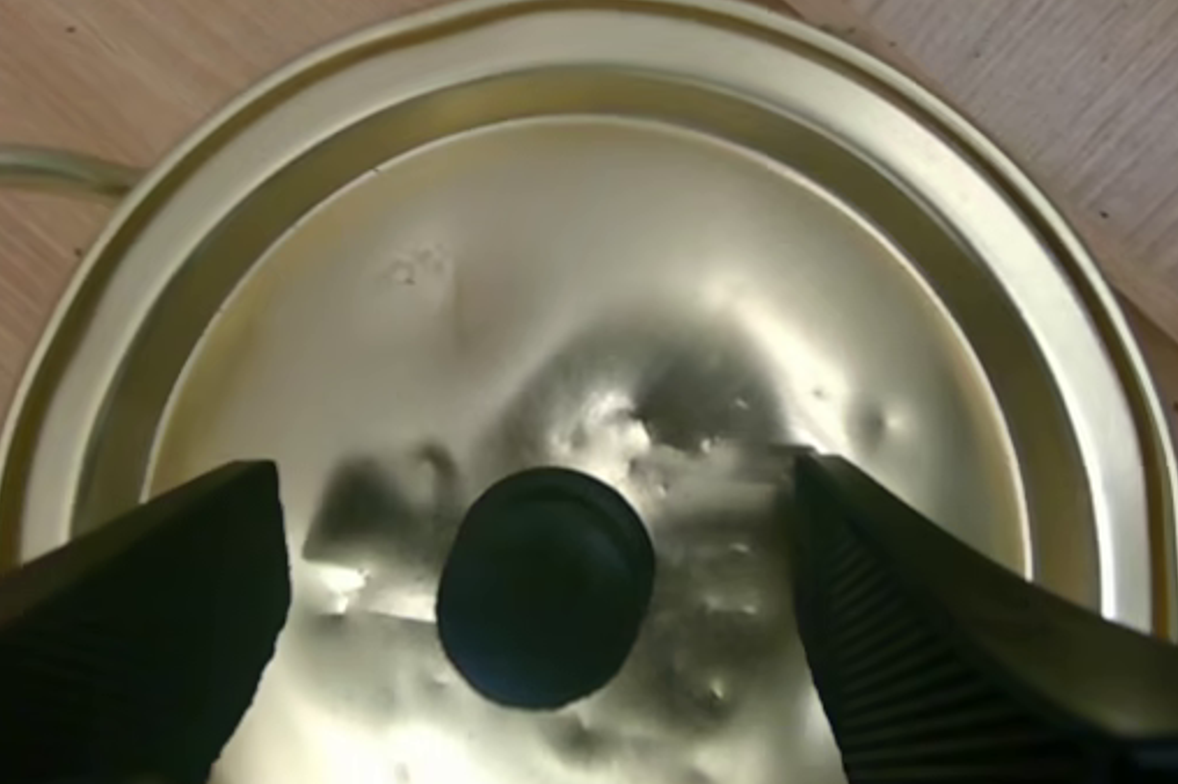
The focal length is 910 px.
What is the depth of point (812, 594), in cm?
11.2
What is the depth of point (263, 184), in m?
0.14
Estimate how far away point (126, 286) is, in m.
0.14
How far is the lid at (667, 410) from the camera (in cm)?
13.2
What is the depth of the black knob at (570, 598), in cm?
10.4
